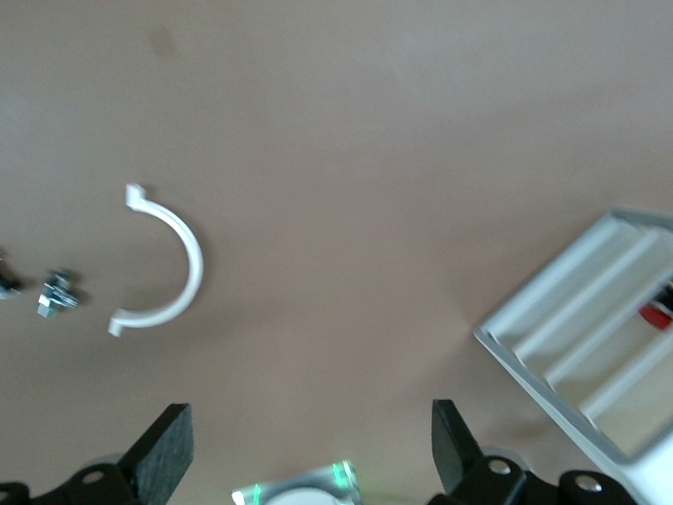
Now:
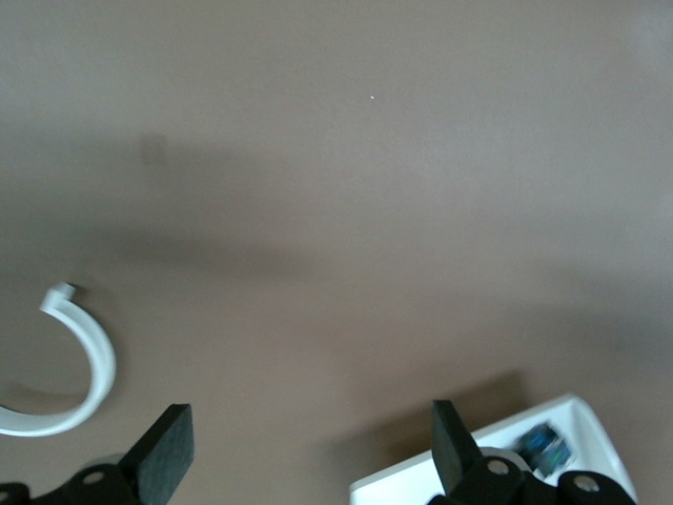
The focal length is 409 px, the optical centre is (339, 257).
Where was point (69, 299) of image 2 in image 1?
[146, 198]
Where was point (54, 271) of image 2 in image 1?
[123, 179]
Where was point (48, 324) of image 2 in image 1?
[136, 227]
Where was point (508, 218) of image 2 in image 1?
out of view
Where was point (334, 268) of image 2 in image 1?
[342, 92]
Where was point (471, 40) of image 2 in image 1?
out of view
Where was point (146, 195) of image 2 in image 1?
[170, 83]
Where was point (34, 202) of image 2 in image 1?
[87, 124]
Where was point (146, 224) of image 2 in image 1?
[179, 109]
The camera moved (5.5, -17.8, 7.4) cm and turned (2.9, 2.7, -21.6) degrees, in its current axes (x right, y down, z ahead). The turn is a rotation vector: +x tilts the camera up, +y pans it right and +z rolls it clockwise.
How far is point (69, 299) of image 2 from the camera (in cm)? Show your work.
Match in image 1: (146, 198)
Lens distortion: small
With the camera's turn undone = (146, 198) rotated by (-2.9, -2.7, 21.6) degrees = (157, 146)
Shift in y = 146 − 299 = -153 px
Pixels from centre = 146 − 257 = -111 px
Depth = (focal length × move down − pixels from centre × move ahead) ÷ shift = (409 × (-17.8) − (-111) × 7.4) ÷ (-153) = (-7280.2 − (-821.4)) ÷ (-153) = -6458.8 ÷ (-153) = 42.2 cm
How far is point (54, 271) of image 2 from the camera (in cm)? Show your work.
Match in image 1: (123, 179)
Lens distortion: small
With the camera's turn undone = (123, 179) rotated by (-2.9, -2.7, 21.6) degrees = (142, 120)
Shift in y = 120 − 271 = -151 px
Pixels from centre = 120 − 257 = -137 px
Depth = (focal length × move down − pixels from centre × move ahead) ÷ shift = (409 × (-17.8) − (-137) × 7.4) ÷ (-151) = (-7280.2 − (-1013.8)) ÷ (-151) = -6266.4 ÷ (-151) = 41.5 cm
